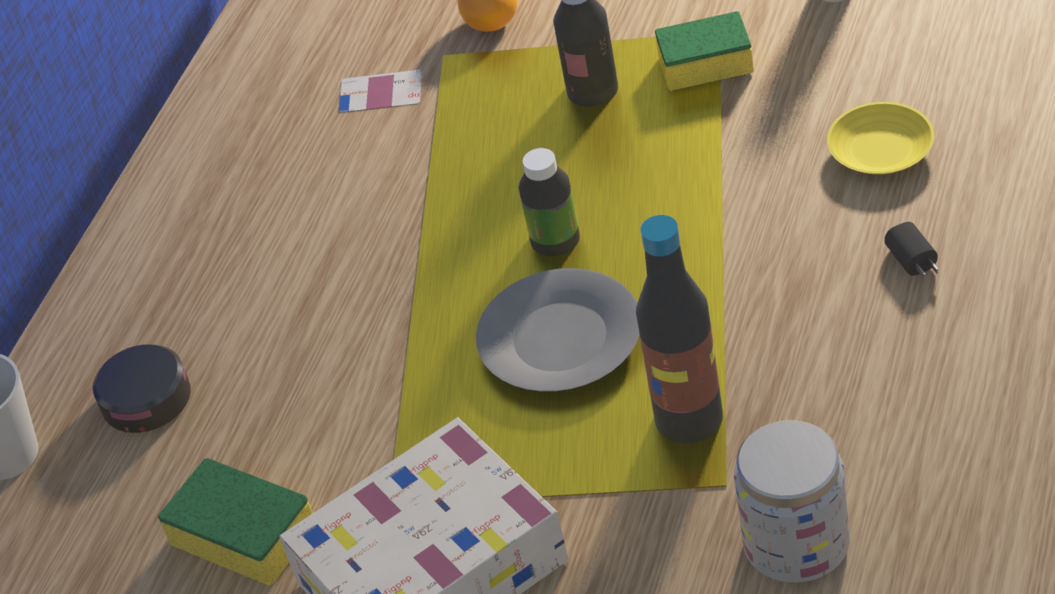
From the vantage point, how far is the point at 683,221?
2063mm

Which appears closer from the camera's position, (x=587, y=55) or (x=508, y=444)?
(x=508, y=444)

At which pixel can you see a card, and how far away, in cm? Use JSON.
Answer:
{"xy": [380, 90], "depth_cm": 227.1}

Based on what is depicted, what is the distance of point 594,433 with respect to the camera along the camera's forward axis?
189.7 centimetres

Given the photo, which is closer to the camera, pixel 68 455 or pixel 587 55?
pixel 68 455

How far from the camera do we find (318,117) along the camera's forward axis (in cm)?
225.7

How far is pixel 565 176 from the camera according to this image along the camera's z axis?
2.02m

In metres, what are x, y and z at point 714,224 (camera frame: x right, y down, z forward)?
(0.177, -0.069, 2.054)

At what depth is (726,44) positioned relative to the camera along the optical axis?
217.4cm

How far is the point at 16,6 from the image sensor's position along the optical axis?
2261 mm

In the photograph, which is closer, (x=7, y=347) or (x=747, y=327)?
(x=747, y=327)

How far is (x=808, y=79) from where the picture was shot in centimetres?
217.9

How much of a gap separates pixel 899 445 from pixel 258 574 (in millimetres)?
553

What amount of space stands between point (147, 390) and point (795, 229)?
24.33 inches

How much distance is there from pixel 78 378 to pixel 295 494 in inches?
12.30

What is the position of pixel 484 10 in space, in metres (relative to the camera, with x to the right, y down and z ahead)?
(-0.045, -0.299, 2.272)

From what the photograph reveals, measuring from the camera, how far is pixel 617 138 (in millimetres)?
2160

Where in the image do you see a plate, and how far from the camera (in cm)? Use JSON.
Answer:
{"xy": [558, 329], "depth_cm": 198.4}

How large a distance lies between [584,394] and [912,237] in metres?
0.33
